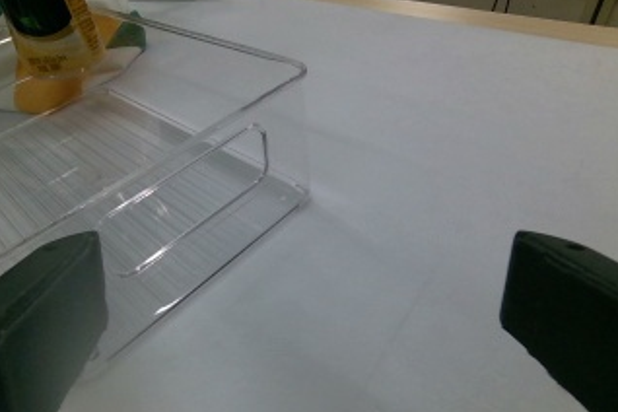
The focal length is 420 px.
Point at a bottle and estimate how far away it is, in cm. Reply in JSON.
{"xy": [53, 32], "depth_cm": 28.1}
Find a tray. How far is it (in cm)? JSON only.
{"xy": [162, 164], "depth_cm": 15.4}
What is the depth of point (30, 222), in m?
0.257
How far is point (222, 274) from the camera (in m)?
0.207
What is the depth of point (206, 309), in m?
0.193
